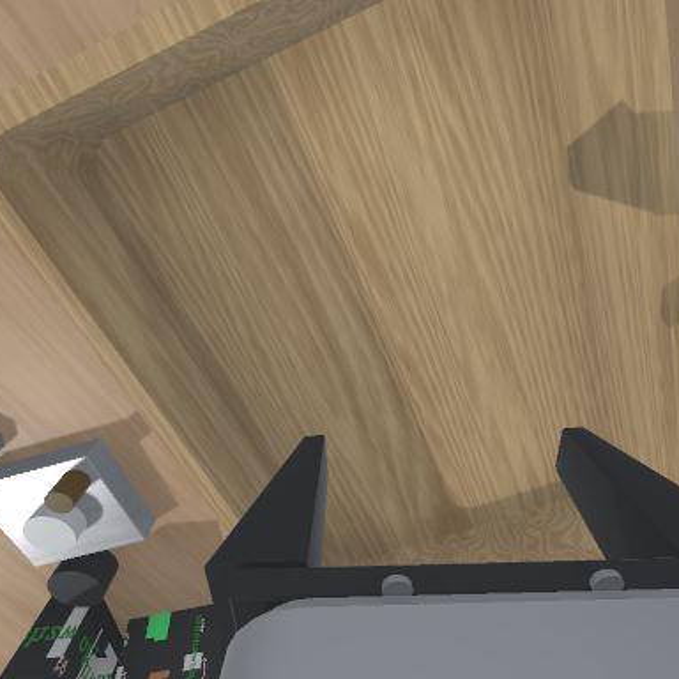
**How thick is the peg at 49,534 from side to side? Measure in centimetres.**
2.6 centimeters.

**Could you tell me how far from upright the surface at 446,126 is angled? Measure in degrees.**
90°.

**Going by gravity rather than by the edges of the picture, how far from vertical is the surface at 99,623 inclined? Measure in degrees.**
0°.

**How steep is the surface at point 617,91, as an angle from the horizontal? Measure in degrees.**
90°.

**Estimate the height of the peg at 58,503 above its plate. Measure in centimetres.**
1.6 centimeters.

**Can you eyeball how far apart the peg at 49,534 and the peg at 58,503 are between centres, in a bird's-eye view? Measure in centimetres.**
3.2 centimeters.

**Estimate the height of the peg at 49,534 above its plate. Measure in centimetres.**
1.0 centimeters.

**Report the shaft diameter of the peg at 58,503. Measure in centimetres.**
1.4 centimeters.

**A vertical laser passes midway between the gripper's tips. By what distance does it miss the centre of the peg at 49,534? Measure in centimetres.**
20.9 centimeters.

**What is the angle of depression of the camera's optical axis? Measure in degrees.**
65°.

